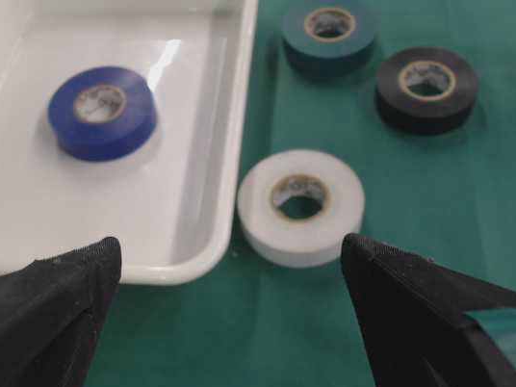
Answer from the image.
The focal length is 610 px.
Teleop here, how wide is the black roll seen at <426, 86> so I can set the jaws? around 6.5 centimetres
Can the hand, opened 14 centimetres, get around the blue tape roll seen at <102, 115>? yes
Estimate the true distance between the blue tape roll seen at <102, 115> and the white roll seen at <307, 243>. around 18.2 centimetres
